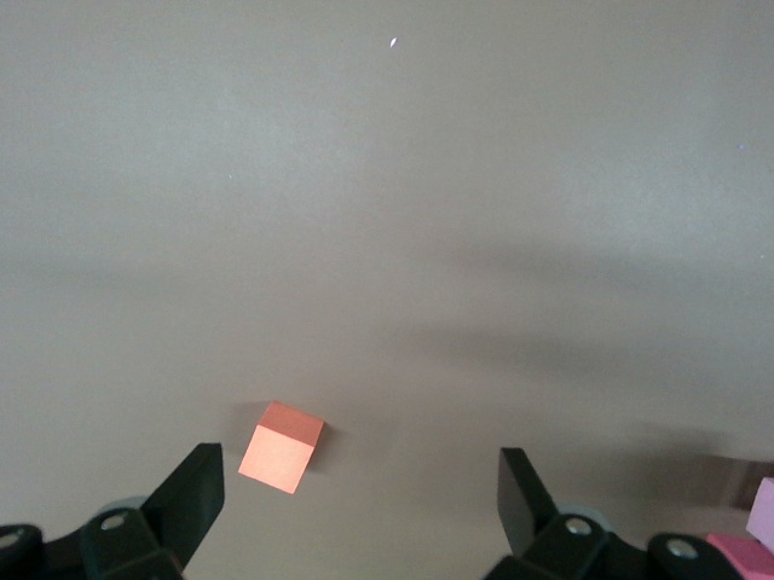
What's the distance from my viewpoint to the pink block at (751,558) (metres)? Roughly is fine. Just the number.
0.52
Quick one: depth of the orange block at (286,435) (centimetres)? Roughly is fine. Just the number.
48
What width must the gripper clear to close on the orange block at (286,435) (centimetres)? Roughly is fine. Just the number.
6
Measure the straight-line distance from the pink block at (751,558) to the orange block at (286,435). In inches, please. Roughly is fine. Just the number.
21
